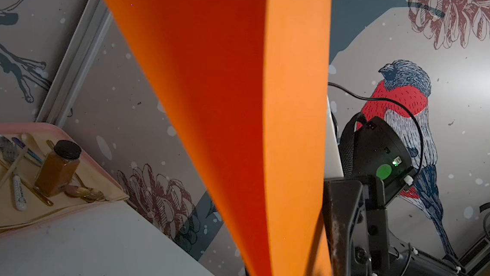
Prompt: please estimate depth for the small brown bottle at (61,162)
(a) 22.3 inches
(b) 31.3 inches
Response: a

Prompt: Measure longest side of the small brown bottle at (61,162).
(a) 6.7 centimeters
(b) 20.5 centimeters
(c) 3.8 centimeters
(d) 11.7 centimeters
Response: d

